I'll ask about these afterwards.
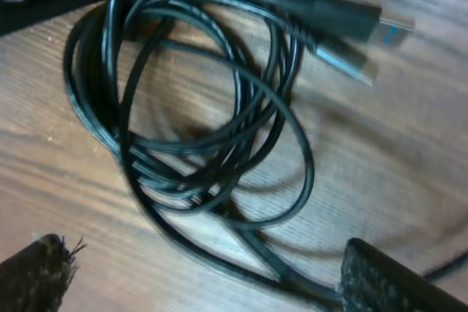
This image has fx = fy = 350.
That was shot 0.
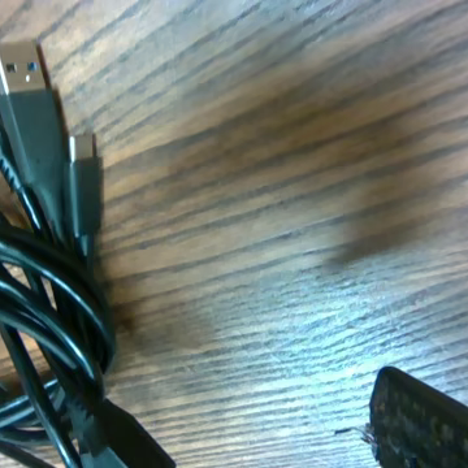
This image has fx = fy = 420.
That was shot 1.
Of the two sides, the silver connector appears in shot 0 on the right.
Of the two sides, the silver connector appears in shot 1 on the left.
